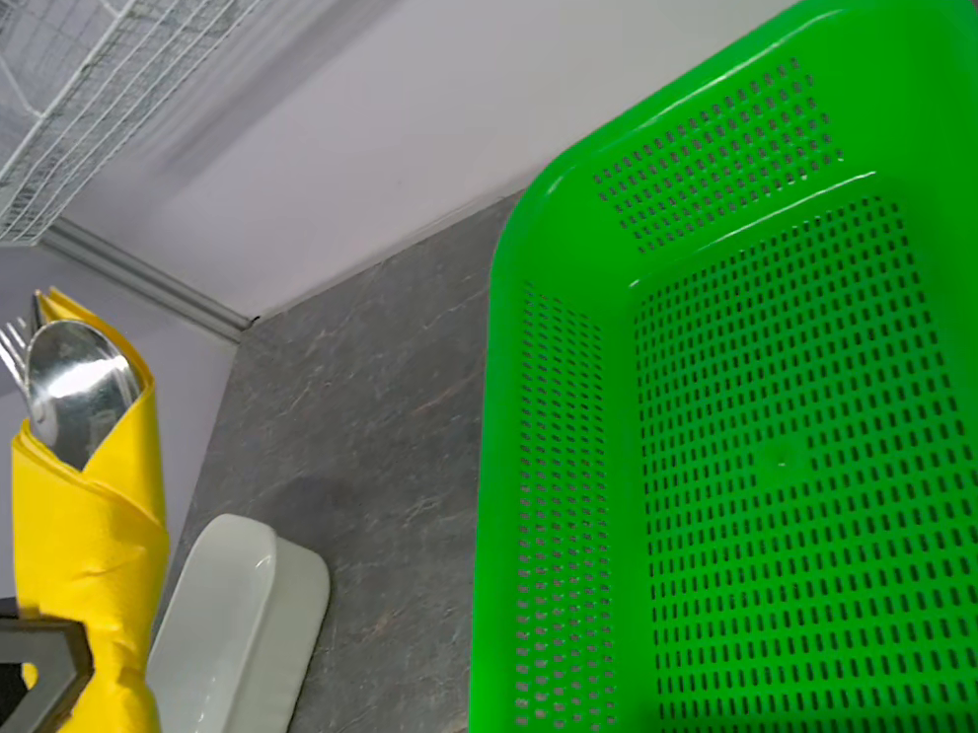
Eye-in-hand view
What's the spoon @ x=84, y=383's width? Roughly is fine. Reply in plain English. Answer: For the spoon @ x=84, y=383, the width is 0.03 m.
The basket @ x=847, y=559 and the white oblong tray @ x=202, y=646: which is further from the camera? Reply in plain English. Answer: In terms of distance to the camera, between the basket @ x=847, y=559 and the white oblong tray @ x=202, y=646 the larger belongs to the white oblong tray.
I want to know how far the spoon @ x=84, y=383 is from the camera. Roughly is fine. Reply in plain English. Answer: Seen from the camera, the spoon @ x=84, y=383 lies at a depth of 0.20 m.
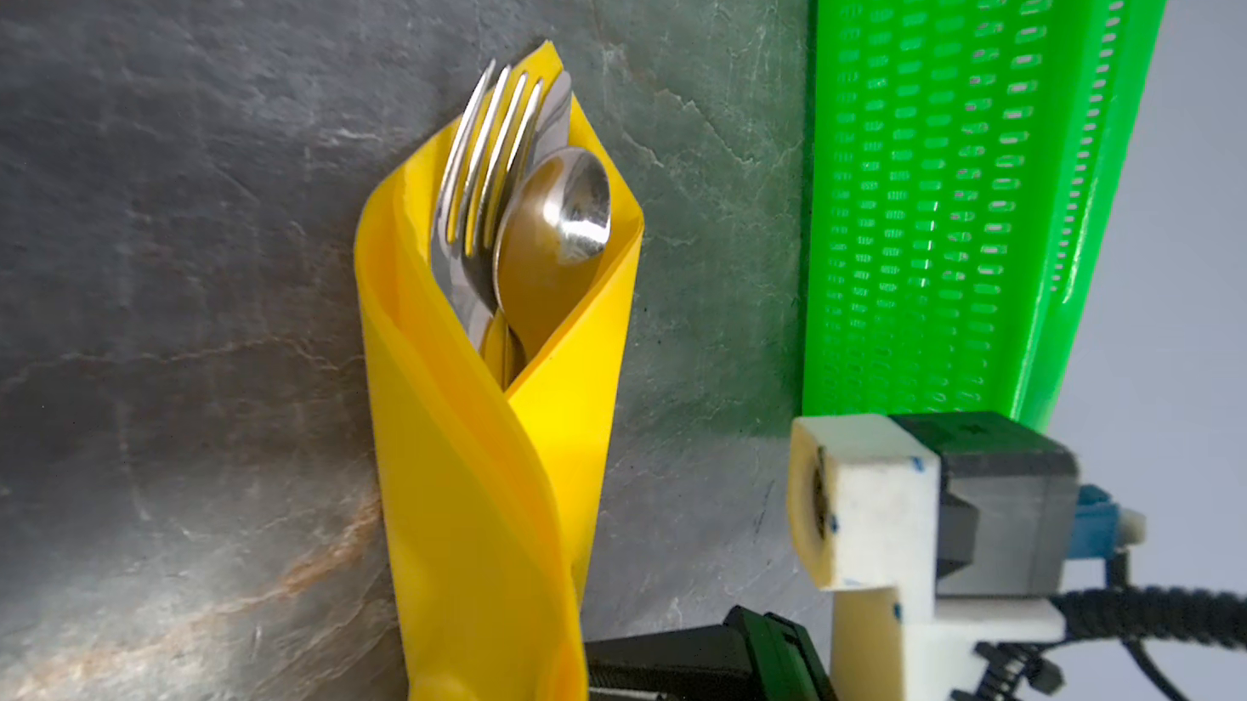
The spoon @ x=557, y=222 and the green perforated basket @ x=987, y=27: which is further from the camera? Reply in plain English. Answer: In terms of distance to the camera, between the spoon @ x=557, y=222 and the green perforated basket @ x=987, y=27 the larger belongs to the green perforated basket.
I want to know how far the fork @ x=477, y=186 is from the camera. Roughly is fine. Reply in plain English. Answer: Seen from the camera, the fork @ x=477, y=186 lies at a depth of 0.14 m.
